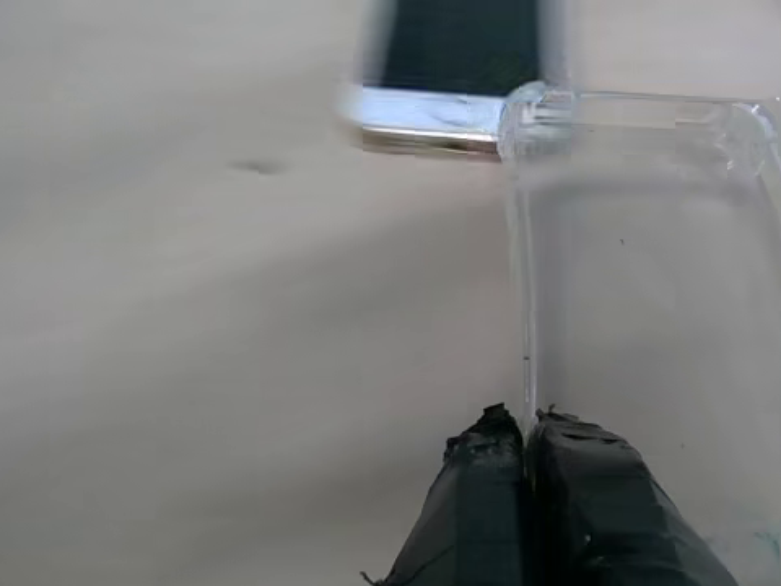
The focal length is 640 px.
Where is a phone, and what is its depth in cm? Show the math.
Location: (446, 62)
Edges: (364, 71), (547, 78)
Size in pixels = sqrt((547 - 364)**2 + (78 - 71)**2) = 183 px
True size ~ 4.9 cm
Depth = focal length * true size / size in pixels = 640 * 4.9 / 183 = 17.1 cm
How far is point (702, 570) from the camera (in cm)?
6.2
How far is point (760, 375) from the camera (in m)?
0.132
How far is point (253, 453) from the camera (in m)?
0.118
